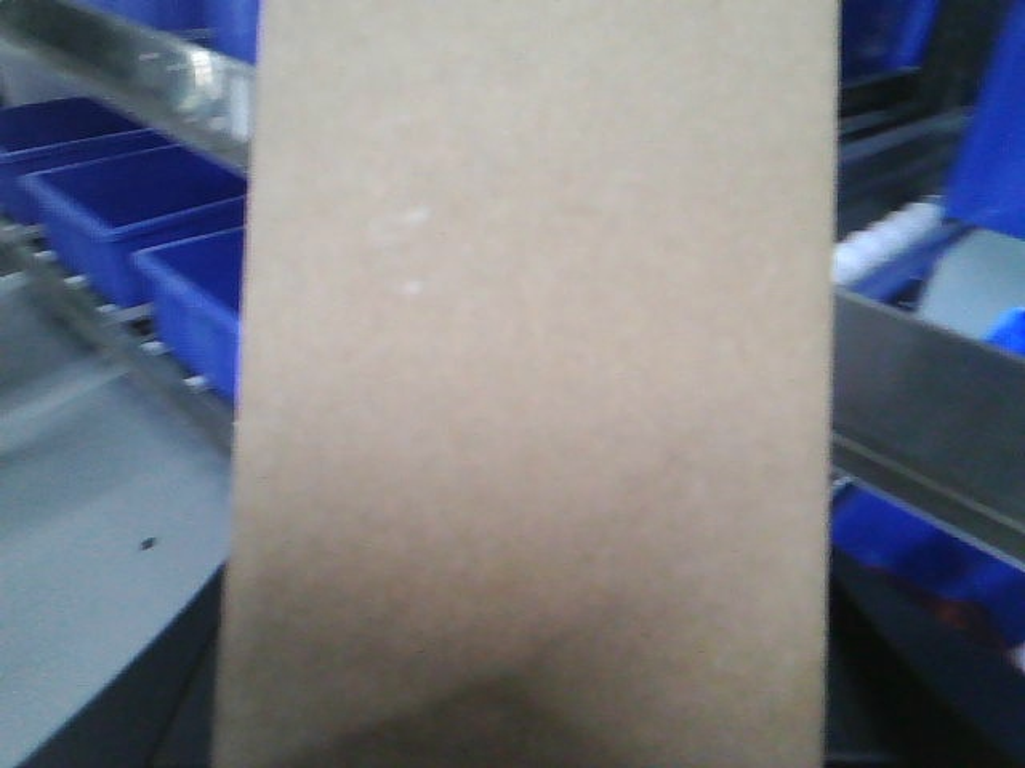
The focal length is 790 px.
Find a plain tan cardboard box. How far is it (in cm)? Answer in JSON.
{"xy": [532, 487], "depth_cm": 7.7}
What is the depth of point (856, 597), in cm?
8.5
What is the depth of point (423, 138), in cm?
7.7
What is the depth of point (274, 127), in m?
0.080
